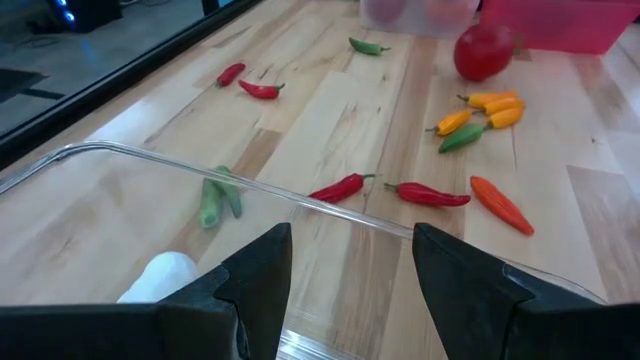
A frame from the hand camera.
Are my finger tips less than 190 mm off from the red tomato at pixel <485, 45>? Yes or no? no
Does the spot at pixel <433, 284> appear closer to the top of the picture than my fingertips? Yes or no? no
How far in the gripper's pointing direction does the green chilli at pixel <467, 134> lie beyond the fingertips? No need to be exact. ~21 cm
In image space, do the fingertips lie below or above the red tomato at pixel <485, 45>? below
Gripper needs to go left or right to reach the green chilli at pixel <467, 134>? right
